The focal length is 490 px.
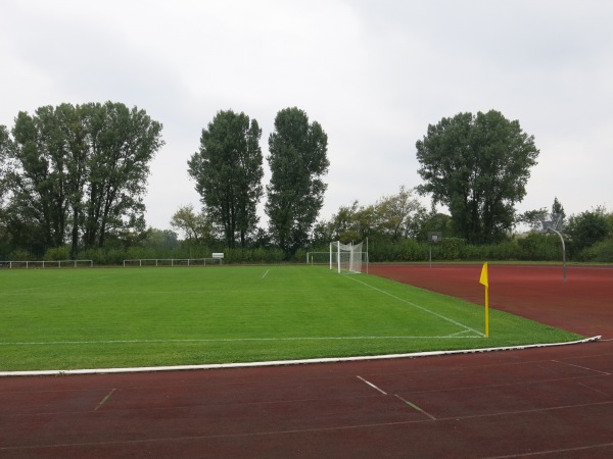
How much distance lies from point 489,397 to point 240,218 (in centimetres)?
6877

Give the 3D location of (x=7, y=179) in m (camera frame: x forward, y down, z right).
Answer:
(65.94, -6.79, -40.13)

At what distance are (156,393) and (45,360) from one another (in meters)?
3.39

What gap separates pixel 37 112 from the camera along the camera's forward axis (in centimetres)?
6656

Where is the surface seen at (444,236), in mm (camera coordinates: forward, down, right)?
(79500, 1075, 22411)

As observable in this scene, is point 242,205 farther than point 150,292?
Yes

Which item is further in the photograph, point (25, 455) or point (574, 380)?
point (574, 380)

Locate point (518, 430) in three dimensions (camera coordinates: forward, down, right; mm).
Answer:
(5125, 2106, 2212)

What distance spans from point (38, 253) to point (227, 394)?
73.1m

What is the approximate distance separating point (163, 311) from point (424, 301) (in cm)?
970

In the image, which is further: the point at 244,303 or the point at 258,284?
the point at 258,284

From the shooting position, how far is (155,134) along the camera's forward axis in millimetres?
71938

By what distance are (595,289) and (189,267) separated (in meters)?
42.3

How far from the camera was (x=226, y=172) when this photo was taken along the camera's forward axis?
232ft

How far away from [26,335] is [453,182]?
69.9 metres

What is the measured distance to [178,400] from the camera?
6.45m

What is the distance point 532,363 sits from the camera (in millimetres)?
8469

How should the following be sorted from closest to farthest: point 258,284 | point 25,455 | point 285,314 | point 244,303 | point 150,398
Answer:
point 25,455 → point 150,398 → point 285,314 → point 244,303 → point 258,284

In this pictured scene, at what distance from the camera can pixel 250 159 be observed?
73.1 m

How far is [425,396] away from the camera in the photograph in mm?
6457

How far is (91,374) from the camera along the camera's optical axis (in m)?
7.99

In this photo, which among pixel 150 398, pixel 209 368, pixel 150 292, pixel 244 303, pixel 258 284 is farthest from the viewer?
pixel 258 284

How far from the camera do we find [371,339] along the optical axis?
1091cm
